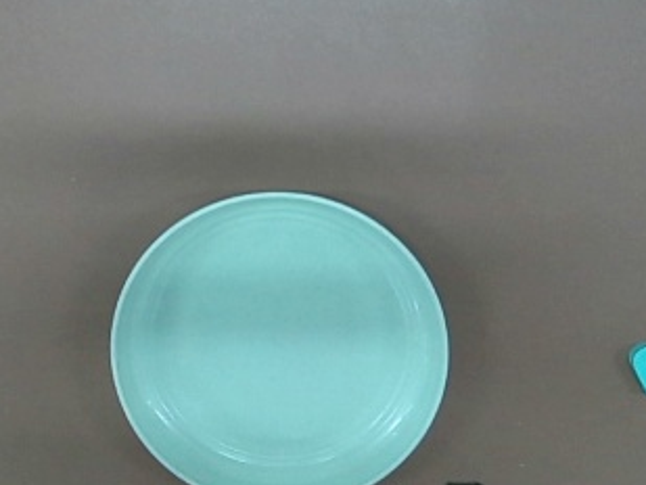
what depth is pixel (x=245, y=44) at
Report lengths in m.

About 0.459 metres.

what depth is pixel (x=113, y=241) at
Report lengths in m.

About 0.485 metres.

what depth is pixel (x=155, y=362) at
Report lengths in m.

About 0.496 metres.

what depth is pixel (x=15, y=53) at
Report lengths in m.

About 0.454 metres.

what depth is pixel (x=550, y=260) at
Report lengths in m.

About 0.497 metres.

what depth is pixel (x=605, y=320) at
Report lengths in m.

About 0.507 metres.

